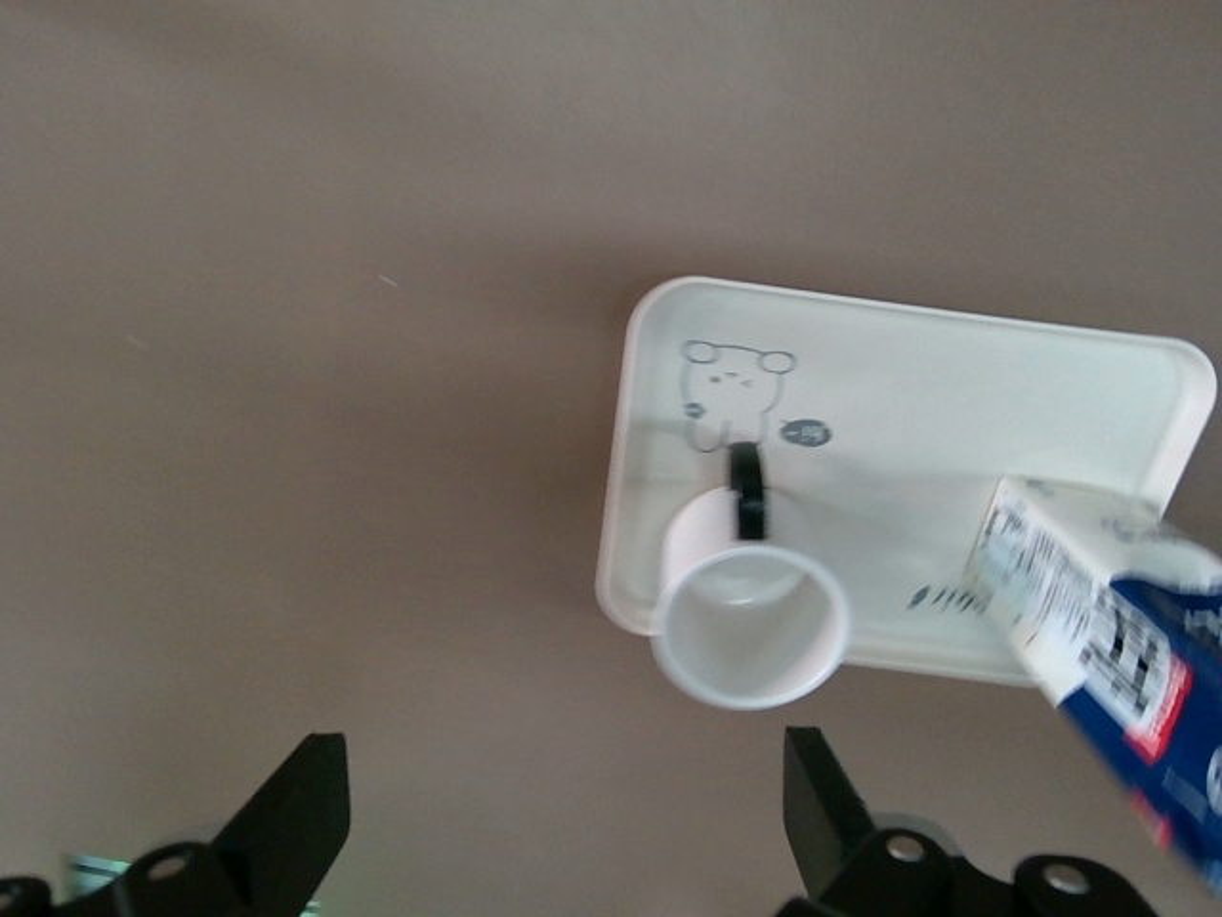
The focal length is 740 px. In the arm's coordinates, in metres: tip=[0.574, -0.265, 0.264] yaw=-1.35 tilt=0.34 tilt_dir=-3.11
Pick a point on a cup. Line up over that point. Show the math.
Cup: pixel (753, 629)
Spot straight below the gripper: (628, 385)
Gap right in the image: about 0.073 m
Gap up in the image: about -0.144 m
Image right, in the arm's axes = (cos(yaw), sin(yaw)) = (cos(-1.35), sin(-1.35)) = (0.219, -0.976)
Image up, in the arm's axes = (-sin(yaw), cos(yaw)) = (0.976, 0.219)
Move = gap right * image right + gap up * image up = 0.073 * (0.219, -0.976) + (-0.144) * (0.976, 0.219) = (-0.125, -0.103) m
Goal = tip + move = (0.574, -0.265) + (-0.125, -0.103) = (0.449, -0.368) m
Distance to move = sqrt((-0.125)^2 + (-0.103)^2) = 0.162 m
Lined up already (within 0.02 m)? 0.162 >= 0.02, so no
